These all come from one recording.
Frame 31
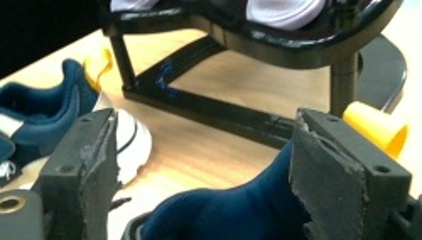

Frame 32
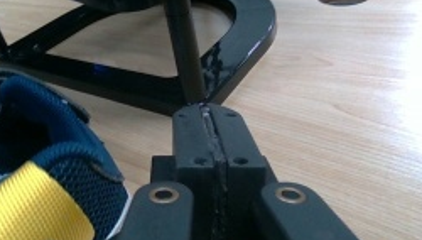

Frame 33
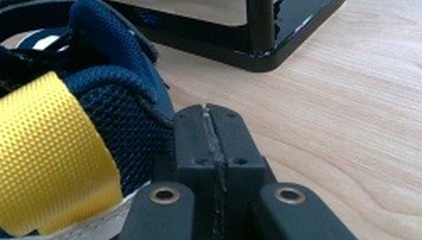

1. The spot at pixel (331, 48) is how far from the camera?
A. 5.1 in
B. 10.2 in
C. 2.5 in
B. 10.2 in
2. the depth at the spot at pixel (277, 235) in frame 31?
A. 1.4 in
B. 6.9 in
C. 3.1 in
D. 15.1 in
B. 6.9 in
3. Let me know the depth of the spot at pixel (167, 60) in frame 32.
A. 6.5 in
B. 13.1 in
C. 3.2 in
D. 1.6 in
B. 13.1 in
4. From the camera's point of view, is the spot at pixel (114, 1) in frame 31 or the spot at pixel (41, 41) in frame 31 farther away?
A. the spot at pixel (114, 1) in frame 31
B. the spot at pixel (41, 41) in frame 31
B. the spot at pixel (41, 41) in frame 31
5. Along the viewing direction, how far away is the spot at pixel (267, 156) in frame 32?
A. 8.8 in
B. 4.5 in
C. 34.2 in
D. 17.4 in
A. 8.8 in
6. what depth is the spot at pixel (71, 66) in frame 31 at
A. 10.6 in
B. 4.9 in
A. 10.6 in
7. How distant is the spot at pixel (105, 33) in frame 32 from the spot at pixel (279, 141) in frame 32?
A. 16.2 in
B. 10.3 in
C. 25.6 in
B. 10.3 in
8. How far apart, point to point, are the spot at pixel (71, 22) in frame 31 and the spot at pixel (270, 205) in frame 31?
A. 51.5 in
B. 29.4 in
A. 51.5 in
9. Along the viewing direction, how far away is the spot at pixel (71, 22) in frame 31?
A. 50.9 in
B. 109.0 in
A. 50.9 in
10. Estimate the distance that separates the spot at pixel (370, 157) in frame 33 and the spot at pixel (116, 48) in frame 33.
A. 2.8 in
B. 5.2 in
B. 5.2 in
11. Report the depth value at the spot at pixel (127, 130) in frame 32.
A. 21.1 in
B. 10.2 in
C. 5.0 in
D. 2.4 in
B. 10.2 in
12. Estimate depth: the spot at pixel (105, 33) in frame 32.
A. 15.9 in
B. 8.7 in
A. 15.9 in
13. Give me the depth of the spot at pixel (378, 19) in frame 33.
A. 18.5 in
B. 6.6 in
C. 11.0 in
C. 11.0 in
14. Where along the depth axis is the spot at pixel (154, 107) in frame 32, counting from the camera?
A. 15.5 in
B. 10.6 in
B. 10.6 in
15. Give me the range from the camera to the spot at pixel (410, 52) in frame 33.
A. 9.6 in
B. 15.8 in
A. 9.6 in
